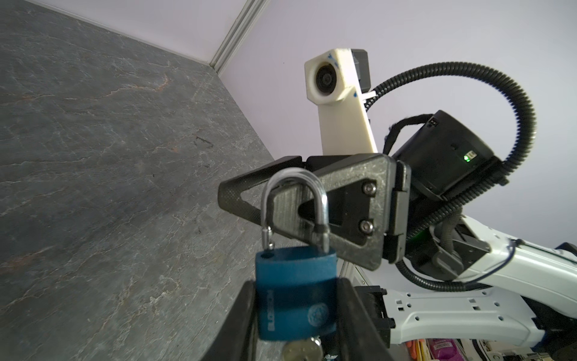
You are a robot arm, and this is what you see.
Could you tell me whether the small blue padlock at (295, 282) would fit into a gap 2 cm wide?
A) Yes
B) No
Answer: B)
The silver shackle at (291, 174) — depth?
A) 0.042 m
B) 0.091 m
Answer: B)
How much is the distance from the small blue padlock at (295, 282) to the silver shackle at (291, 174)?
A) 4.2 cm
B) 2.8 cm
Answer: A)
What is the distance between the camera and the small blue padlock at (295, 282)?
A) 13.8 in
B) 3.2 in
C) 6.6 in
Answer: B)
